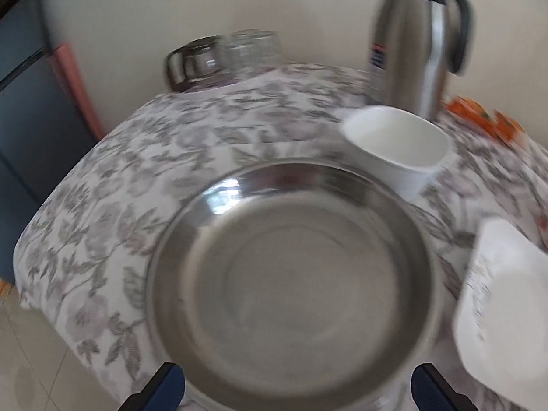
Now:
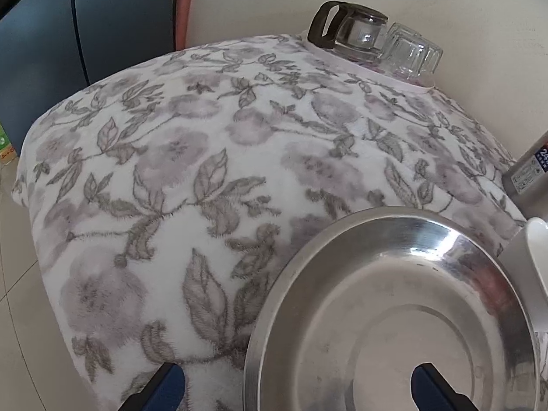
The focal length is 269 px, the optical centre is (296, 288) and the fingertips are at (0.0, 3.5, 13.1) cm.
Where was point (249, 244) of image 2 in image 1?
[151, 249]
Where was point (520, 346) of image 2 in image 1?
[395, 217]
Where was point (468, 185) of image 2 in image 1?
[311, 124]
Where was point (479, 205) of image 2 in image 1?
[326, 133]
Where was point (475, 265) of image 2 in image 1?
[297, 176]
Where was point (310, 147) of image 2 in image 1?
[177, 173]
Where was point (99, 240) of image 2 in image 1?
[78, 289]
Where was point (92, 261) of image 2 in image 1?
[78, 301]
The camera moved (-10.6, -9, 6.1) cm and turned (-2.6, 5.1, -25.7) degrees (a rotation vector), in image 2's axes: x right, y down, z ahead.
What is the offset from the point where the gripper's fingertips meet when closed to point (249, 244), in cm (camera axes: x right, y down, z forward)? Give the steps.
Match in image 1: (151, 249)
Lens distortion: too large to triangulate
Estimated depth ≈ 17.3 cm
Right of the camera = (x − centre x) × depth ÷ focal length = (249 − 296) × 17.3 ÷ 269 = -3.0 cm
Down from the camera = (y − centre y) × depth ÷ focal length = (244 − 288) × 17.3 ÷ 269 = -2.8 cm
From the fingertips = (right, down, depth) − fingertips = (-3.0, -2.8, 17.3) − (0.0, 3.5, 13.1) = (-3.0, -6.3, 4.2) cm
Between the fingers? no
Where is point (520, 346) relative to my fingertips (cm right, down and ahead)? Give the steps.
Match in image 1: (395, 217)
Lens distortion: too large to triangulate
Estimated depth ≈ 16.6 cm
Right of the camera ≈ 19.2 cm
Down from the camera ≈ 5.0 cm
From the fingertips = (right, down, depth) − fingertips = (19.2, 5.0, 16.6) − (0.0, 3.5, 13.1) = (19.2, 1.5, 3.5) cm
Between the fingers? no
